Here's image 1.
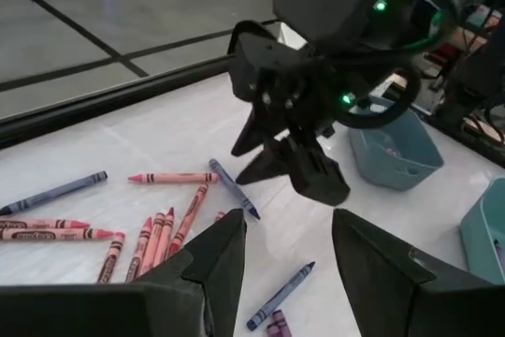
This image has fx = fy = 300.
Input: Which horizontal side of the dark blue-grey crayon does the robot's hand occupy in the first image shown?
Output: right
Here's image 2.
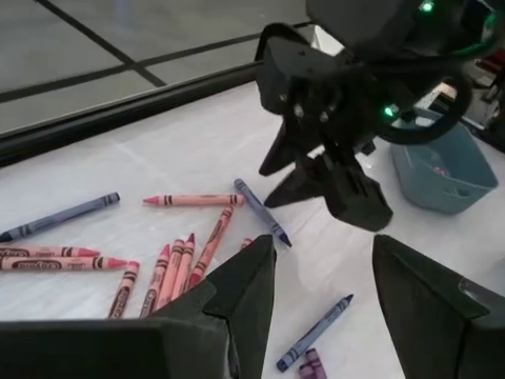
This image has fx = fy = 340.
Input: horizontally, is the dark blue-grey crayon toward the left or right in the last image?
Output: left
